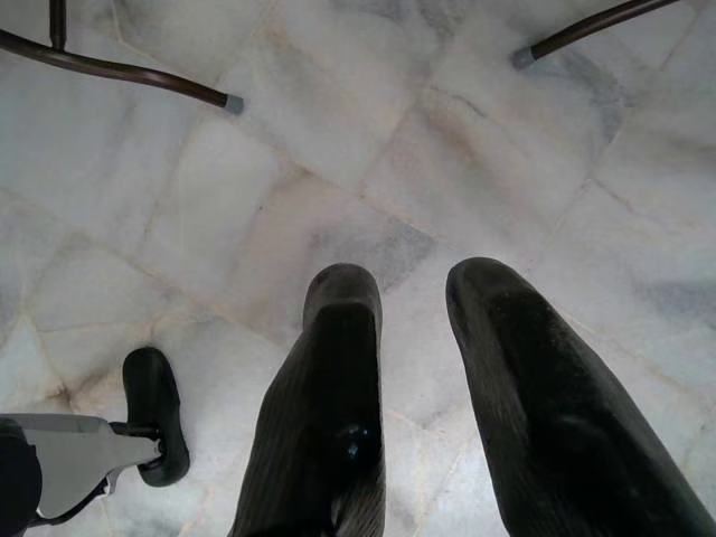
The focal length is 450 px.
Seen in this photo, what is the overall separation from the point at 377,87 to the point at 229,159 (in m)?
0.25

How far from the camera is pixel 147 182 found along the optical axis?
68.5 cm

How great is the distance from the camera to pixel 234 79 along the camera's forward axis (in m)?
0.69

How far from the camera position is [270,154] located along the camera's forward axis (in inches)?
26.97

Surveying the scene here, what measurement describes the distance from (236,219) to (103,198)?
0.685 ft

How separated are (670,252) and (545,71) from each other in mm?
327

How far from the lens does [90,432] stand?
0.43m

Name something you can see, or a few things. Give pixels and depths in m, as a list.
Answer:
- table leg (113, 68): 0.577 m

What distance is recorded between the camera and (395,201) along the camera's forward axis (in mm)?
677

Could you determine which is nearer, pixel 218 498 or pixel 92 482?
pixel 92 482

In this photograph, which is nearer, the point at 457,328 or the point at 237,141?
the point at 457,328

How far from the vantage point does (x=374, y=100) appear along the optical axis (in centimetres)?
68.9

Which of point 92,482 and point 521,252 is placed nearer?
point 92,482

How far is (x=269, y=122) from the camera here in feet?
2.26

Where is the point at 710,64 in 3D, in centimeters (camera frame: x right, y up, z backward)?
(53.1, 29.9, -67.3)

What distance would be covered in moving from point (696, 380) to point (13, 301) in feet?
3.33

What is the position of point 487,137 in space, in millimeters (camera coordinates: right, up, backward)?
(197, 191, -679)

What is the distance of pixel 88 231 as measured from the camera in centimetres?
68.3
